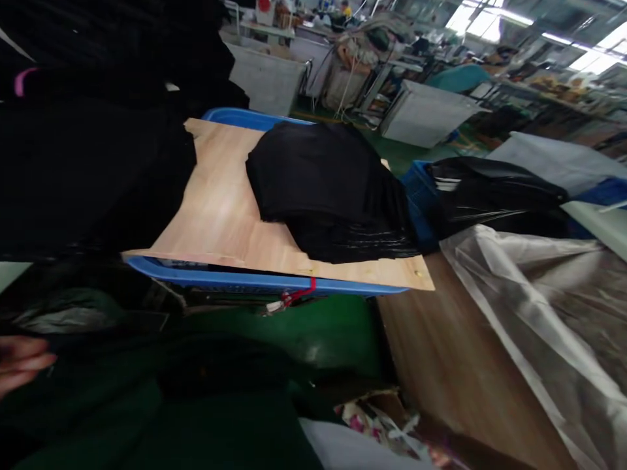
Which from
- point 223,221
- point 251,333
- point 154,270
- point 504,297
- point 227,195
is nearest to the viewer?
point 154,270

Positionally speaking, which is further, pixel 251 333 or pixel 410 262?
pixel 251 333

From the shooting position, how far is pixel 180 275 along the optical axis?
10.00 inches

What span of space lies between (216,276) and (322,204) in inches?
8.24

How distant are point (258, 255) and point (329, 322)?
0.860 m

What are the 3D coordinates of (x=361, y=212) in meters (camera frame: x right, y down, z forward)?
(0.075, -0.047, 0.339)

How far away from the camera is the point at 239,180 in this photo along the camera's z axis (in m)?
0.390

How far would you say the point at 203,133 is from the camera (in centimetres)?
45.0

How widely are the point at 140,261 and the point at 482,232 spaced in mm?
792

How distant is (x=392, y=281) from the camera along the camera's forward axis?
1.151ft

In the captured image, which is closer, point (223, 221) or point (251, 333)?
point (223, 221)

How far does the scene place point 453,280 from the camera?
70.0 centimetres

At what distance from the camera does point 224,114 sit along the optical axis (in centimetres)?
55.8

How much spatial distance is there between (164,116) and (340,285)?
0.500m

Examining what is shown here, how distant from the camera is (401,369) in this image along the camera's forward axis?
0.791m

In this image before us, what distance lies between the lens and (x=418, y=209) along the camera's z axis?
52.25 inches

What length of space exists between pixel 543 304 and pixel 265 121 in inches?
38.23

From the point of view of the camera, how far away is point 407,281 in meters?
0.359

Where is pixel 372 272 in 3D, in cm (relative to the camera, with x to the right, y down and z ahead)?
(9.6, 8.2, 35.2)

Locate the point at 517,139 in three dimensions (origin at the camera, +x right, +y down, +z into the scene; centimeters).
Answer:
(123.0, -77.4, 138.1)

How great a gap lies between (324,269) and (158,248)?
24.4cm

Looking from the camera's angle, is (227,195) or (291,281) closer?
(291,281)

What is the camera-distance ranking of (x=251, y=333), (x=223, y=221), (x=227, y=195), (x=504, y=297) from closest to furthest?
(x=223, y=221) < (x=227, y=195) < (x=504, y=297) < (x=251, y=333)
